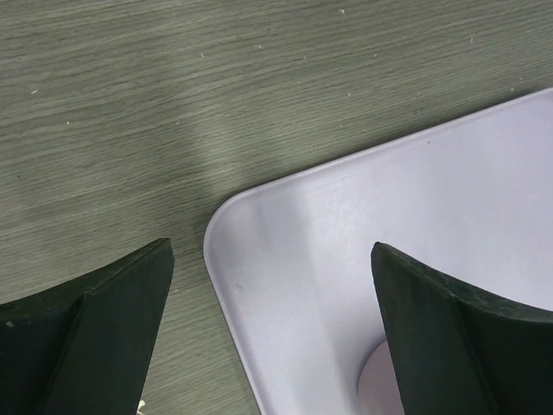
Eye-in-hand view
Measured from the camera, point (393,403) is 21.7 cm away.
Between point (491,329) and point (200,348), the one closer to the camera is point (491,329).
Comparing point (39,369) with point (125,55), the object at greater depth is point (125,55).
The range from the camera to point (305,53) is 21.4 cm.
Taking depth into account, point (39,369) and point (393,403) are 21.7 cm apart.
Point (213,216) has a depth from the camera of 20.3 cm.
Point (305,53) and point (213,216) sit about 11.8 cm from each other.
